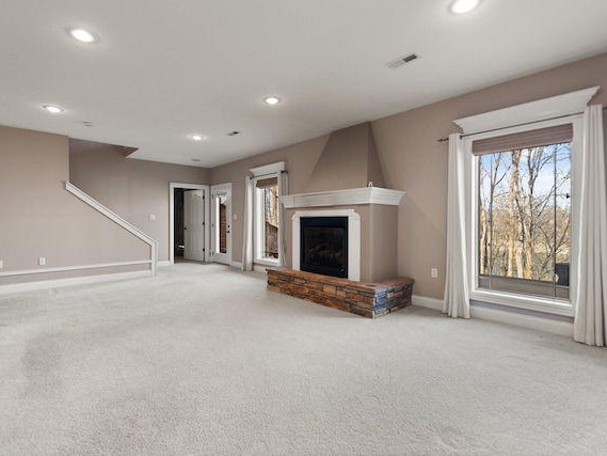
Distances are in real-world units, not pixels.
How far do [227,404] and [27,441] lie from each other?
98cm

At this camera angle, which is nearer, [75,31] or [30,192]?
[75,31]

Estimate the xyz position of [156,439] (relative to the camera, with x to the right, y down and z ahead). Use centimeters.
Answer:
(-74, 106, 155)

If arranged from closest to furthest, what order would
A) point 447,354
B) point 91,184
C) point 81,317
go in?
1. point 447,354
2. point 81,317
3. point 91,184

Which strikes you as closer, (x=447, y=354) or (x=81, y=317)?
(x=447, y=354)

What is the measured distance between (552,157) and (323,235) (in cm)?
278

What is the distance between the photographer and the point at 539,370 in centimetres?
237

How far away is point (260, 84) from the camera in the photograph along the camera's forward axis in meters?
3.37

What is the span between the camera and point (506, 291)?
11.9ft

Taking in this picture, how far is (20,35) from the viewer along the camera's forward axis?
7.88 ft

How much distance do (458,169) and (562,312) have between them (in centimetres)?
173

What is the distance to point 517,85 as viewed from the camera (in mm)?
3307

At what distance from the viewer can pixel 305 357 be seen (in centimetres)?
254

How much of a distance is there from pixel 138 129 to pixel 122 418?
14.7ft

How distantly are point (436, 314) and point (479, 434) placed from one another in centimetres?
221

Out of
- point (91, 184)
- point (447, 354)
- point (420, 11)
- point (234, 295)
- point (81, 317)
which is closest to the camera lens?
point (420, 11)

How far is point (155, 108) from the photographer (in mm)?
4024

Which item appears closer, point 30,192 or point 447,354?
point 447,354

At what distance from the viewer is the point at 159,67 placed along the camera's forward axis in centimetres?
297

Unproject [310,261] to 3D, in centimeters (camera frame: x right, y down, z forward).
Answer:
(11, 51, 482)

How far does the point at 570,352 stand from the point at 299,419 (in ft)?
7.96

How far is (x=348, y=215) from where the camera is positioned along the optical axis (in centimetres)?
423

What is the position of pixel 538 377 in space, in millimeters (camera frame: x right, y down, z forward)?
(1653, 1054, 2256)
